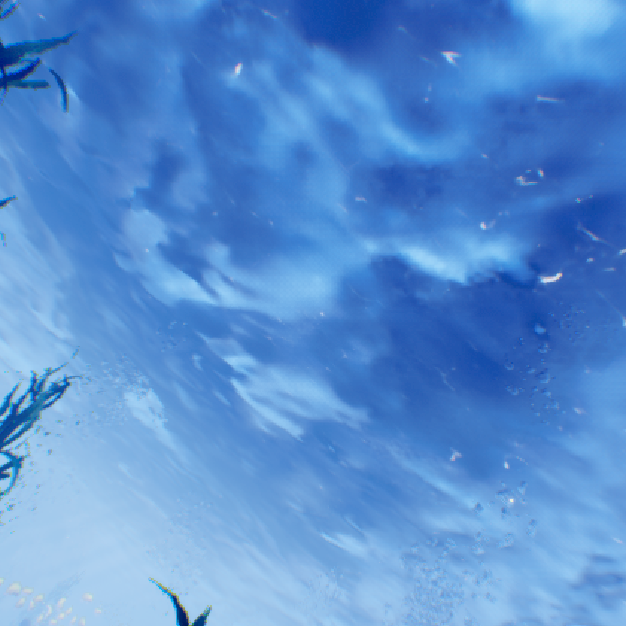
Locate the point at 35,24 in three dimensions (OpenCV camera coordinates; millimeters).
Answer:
(-5659, -5817, 10599)

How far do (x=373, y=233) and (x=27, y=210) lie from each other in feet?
40.8

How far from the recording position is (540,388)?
28.0ft

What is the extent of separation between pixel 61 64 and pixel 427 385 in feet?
33.9

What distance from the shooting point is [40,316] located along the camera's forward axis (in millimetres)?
21023

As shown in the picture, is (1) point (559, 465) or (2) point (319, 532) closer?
(1) point (559, 465)

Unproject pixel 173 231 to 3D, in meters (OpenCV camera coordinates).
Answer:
(-3.39, -1.92, 12.07)

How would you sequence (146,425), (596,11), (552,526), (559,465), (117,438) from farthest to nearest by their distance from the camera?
(117,438)
(146,425)
(552,526)
(559,465)
(596,11)

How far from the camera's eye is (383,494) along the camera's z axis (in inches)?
545

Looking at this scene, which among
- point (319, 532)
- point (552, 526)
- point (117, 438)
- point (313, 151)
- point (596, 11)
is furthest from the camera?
point (117, 438)

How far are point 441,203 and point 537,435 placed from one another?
509 centimetres

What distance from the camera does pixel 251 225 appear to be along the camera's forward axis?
10396 mm

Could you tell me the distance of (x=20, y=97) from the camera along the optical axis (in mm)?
12405

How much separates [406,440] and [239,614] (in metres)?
36.8

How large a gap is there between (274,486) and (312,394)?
708 cm

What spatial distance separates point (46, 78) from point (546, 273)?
444 inches

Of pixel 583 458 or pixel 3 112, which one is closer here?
pixel 583 458

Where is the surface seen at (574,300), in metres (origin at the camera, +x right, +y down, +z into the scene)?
(4.05, -0.16, 7.27)

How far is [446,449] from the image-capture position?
11012 mm

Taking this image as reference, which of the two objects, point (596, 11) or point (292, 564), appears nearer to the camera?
point (596, 11)

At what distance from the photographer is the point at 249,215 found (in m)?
10.2

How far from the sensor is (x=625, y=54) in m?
5.45

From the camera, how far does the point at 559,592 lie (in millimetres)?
11769
